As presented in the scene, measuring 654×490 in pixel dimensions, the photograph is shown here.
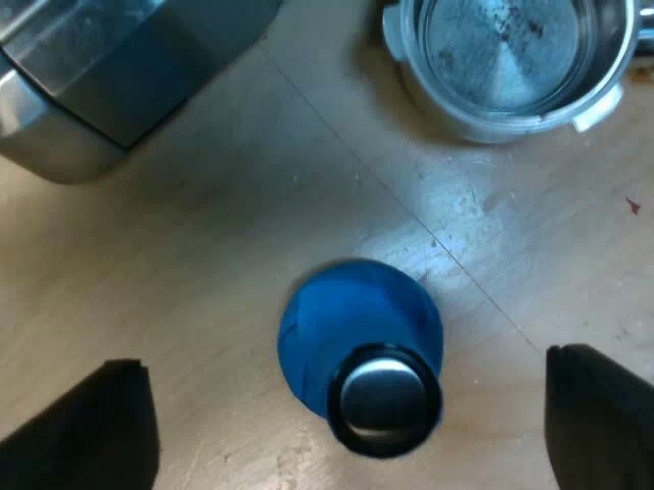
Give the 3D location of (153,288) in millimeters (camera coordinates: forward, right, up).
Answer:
(197, -57, -9)

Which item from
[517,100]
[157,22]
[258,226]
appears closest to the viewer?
[157,22]

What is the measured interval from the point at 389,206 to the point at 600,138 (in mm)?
71

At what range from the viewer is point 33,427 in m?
0.090

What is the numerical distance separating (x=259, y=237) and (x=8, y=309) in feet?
0.266

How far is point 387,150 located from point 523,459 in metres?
0.109

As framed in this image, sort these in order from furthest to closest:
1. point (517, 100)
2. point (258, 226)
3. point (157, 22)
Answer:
1. point (258, 226)
2. point (517, 100)
3. point (157, 22)

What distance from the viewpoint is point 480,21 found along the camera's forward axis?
0.178 m

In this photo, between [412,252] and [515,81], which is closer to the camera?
[515,81]

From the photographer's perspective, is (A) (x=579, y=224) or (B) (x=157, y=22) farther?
(A) (x=579, y=224)

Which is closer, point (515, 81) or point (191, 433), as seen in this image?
point (515, 81)

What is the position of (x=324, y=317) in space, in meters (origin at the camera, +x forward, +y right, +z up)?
(0.174, -0.003, -0.016)

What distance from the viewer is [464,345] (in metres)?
0.200

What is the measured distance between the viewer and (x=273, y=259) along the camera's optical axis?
198 millimetres

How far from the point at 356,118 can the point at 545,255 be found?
7.5cm

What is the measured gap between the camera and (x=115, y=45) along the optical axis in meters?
0.143

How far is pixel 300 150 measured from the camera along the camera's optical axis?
197 millimetres

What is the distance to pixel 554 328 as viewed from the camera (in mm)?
201

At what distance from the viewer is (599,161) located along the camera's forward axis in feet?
0.656

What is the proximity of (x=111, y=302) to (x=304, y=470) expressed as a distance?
0.266ft

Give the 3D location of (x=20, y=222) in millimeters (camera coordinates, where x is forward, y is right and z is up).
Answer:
(195, -98, 12)

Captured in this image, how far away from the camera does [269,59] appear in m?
0.196
